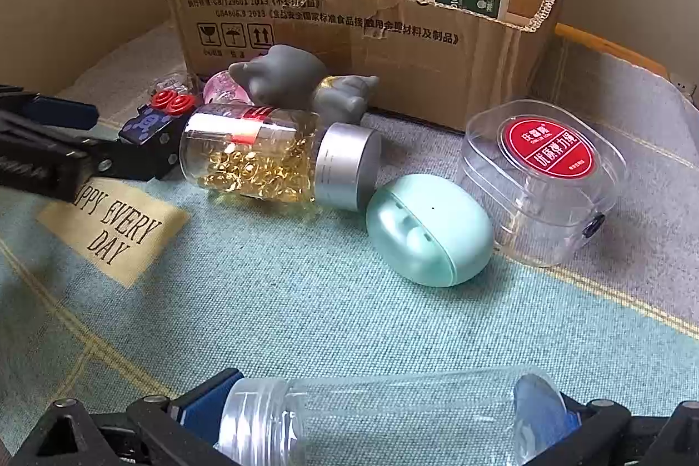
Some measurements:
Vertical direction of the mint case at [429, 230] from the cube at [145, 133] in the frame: down
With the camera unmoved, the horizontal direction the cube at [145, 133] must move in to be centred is right.
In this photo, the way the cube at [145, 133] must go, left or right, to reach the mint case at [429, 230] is right.
